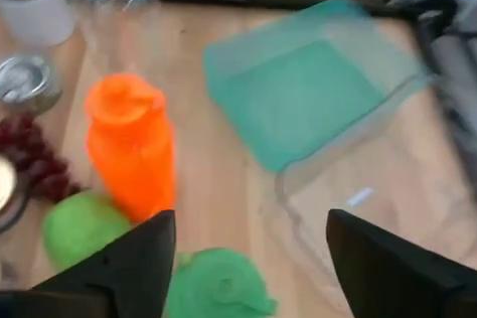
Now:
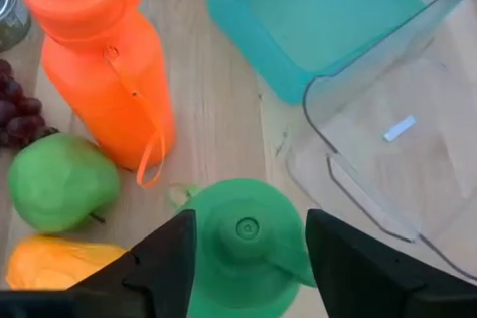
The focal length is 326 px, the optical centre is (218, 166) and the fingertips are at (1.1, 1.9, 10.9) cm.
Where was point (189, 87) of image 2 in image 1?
[189, 151]
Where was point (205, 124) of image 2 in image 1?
[202, 183]
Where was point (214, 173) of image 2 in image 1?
[206, 228]
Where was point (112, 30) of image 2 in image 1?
[142, 132]
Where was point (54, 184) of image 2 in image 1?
[83, 235]
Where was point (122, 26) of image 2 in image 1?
[148, 128]
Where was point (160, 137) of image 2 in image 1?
[166, 199]
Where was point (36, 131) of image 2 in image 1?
[65, 187]
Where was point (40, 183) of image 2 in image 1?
[72, 234]
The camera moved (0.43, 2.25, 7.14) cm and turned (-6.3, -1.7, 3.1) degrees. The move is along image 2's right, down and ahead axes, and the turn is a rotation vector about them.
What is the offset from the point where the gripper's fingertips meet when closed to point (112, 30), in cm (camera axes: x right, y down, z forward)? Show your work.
In image 1: (142, 132)
Lens distortion: small
Corrected for the turn = (142, 132) rotated by (6.3, 1.7, -3.1) degrees = (148, 100)
Parallax in y = 100 − 30 = 70 px
Pixels from centre = 100 − 166 = -66 px
Depth = (focal length × move down − pixels from centre × move ahead) ÷ parallax = (326 × 2.25 − (-66) × 7.14) ÷ 70 = (733.5 − (-471.24)) ÷ 70 = 1204.74 ÷ 70 = 17.2 cm
Right of the camera = (x − centre x) × depth ÷ focal length = (112 − 218) × 17.2 ÷ 326 = -5.6 cm
Down from the camera = (y − centre y) × depth ÷ focal length = (30 − 166) × 17.2 ÷ 326 = -7.2 cm
Offset = (right, down, depth) − fingertips = (-5.6, -7.2, 17.2) − (1.1, 1.9, 10.9) = (-6.7, -9.1, 6.3) cm
Would the fingertips close on that exact spot? no
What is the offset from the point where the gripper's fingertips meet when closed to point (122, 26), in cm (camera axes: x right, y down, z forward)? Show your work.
In image 1: (148, 128)
Lens distortion: small
Corrected for the turn = (148, 128) rotated by (6.3, 1.7, -3.1) degrees = (154, 95)
Parallax in y = 95 − 26 = 69 px
Pixels from centre = 95 − 166 = -71 px
Depth = (focal length × move down − pixels from centre × move ahead) ÷ parallax = (326 × 2.25 − (-71) × 7.14) ÷ 69 = (733.5 − (-506.94)) ÷ 69 = 1240.44 ÷ 69 = 18.0 cm
Right of the camera = (x − centre x) × depth ÷ focal length = (122 − 218) × 18.0 ÷ 326 = -5.3 cm
Down from the camera = (y − centre y) × depth ÷ focal length = (26 − 166) × 18.0 ÷ 326 = -7.7 cm
Offset = (right, down, depth) − fingertips = (-5.3, -7.7, 18.0) − (1.1, 1.9, 10.9) = (-6.4, -9.6, 7.1) cm
Would the fingertips close on that exact spot? no
